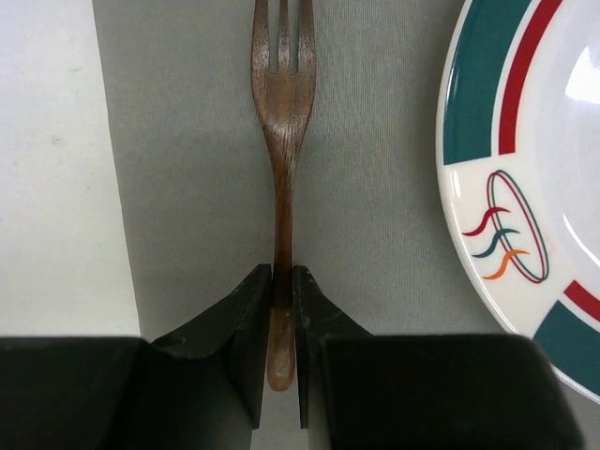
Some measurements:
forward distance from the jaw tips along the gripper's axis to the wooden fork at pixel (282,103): 4.1 cm
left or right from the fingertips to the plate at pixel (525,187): right
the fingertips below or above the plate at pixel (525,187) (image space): below
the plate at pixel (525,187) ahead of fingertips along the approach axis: 0.9 cm
